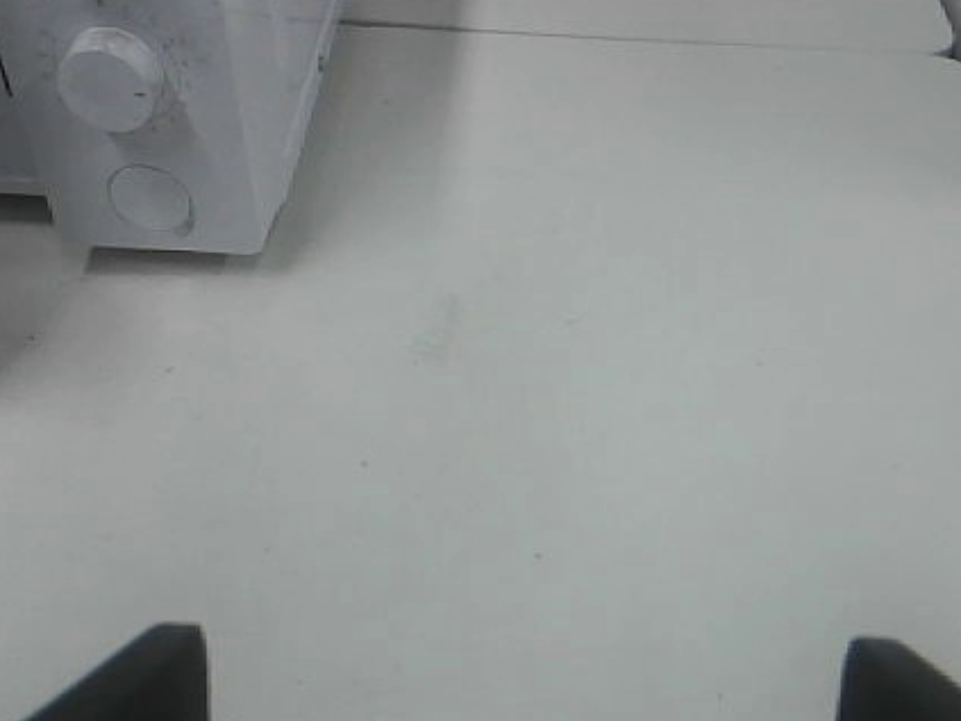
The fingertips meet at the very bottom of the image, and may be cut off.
lateral/vertical alignment correction for the microwave @ (x=191, y=51)
Give it in cm. Positive means left and up.
[+12.7, +4.5]
What's the distance from my viewpoint to the microwave @ (x=191, y=51) (cm)?
45.1
